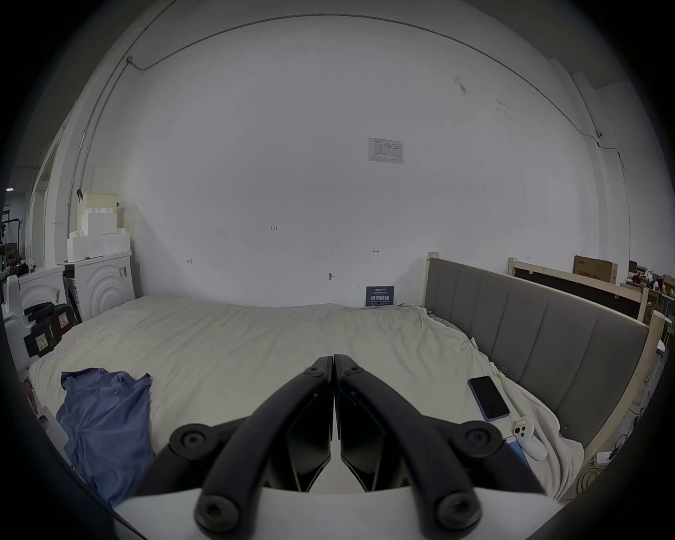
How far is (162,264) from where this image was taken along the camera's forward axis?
1.13m

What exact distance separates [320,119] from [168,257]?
1423 millimetres

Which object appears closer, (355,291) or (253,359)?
(253,359)

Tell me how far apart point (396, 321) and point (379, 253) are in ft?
1.45

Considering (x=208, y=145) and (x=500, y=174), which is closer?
(x=208, y=145)

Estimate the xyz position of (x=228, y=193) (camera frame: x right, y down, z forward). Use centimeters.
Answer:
(-68.6, -48.2, 107.7)

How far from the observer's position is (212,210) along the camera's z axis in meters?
1.09

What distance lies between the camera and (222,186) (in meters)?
1.06

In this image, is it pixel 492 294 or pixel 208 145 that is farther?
pixel 208 145

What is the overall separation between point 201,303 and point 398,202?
4.555 ft

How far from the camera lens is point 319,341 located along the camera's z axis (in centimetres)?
74.2

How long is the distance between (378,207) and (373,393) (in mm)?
1171

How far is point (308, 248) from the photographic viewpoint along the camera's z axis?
115.9 cm

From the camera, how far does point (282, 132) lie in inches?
40.30

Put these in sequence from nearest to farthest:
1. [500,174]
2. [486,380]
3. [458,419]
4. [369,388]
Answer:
[369,388] → [458,419] → [486,380] → [500,174]

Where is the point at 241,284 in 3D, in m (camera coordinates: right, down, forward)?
(-0.613, 0.091, 1.173)

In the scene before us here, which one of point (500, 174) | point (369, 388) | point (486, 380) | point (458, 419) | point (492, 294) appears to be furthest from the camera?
point (500, 174)

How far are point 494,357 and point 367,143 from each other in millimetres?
1260

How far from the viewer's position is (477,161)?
1.09 meters

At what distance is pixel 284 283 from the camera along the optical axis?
118.4cm

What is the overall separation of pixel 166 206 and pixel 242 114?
0.85 metres

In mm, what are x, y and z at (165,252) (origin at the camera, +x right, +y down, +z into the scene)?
(-1274, -131, 1115)

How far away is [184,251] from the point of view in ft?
3.68
